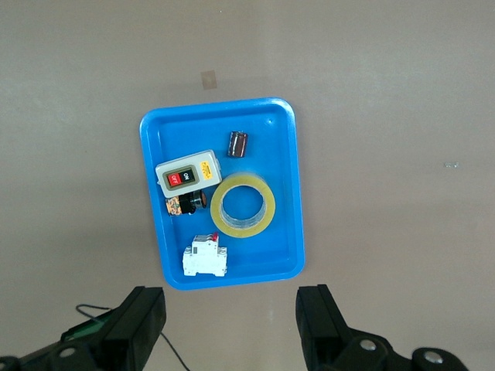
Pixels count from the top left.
Q: how far do the fingers have to go forward to get to the blue tray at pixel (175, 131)
Report lengths in centimeters.
A: For the fingertips to be even with the blue tray, the arm must advance 37.9 centimetres.
Q: Am I supposed to move up or down in my camera frame to point at the blue tray?
A: For pointing at the blue tray, the required shift in the wrist image is up.
Q: Along the approach vector, what's the offset from the TCP to the tape at pixel (241, 228) in centimeters?
A: The tape at pixel (241, 228) lies ahead of the gripper tips, along the gripper axis, by 36.0 centimetres.
Q: In order to align with the blue tray, should the arm translate left or right?
A: To grasp the blue tray, the jaws have to slide left.
